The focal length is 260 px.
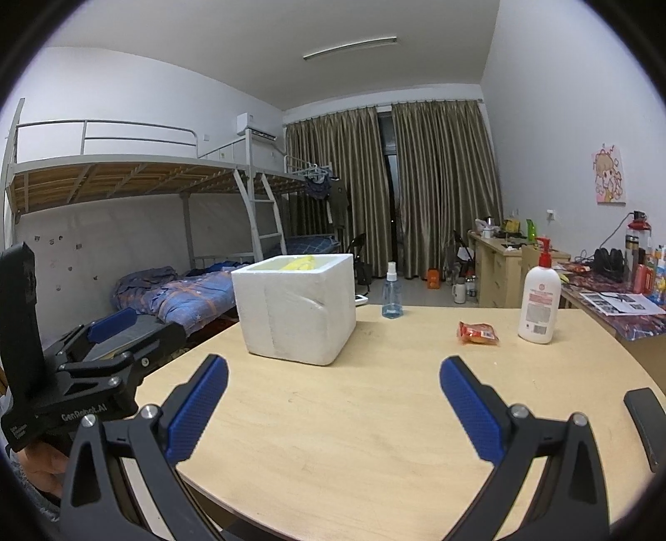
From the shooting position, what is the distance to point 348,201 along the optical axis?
3.79 m

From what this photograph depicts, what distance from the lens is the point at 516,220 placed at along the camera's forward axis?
7.448 feet

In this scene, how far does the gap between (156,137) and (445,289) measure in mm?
3864

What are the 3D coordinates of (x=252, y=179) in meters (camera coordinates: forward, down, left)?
(1.924, -0.862, 0.665)

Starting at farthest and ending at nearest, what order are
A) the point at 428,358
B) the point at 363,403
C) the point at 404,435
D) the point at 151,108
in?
the point at 151,108, the point at 428,358, the point at 363,403, the point at 404,435

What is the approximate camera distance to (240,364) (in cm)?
41.8

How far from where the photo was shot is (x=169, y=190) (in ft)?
6.58

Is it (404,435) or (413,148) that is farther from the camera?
(413,148)

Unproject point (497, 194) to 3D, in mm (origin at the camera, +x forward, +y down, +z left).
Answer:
(2906, -1244, -2332)

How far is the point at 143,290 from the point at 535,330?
219.1 cm

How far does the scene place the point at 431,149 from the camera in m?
3.12

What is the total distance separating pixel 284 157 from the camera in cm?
400.7

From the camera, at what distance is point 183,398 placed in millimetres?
74

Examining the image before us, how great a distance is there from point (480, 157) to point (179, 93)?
13.177 feet

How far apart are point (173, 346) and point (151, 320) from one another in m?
1.67

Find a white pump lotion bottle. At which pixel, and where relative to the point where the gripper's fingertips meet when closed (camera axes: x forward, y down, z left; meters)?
(539, 300), offset (0.217, -0.005, -0.372)

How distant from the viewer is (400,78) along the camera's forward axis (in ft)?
9.18

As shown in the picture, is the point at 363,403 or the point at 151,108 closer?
the point at 363,403
